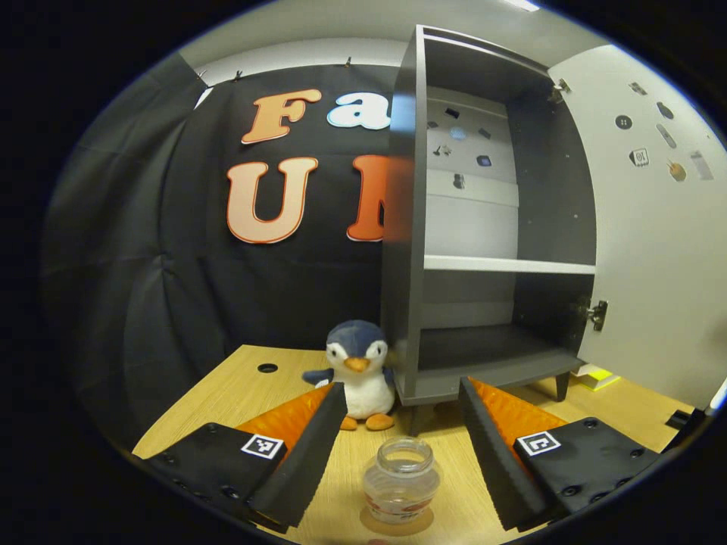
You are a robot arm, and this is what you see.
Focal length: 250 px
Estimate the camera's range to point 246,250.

around 25.8 in

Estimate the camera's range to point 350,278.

around 25.6 in

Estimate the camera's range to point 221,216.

around 26.4 in

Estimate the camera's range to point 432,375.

around 11.6 in

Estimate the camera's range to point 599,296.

around 9.0 in

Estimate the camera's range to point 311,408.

around 4.3 in

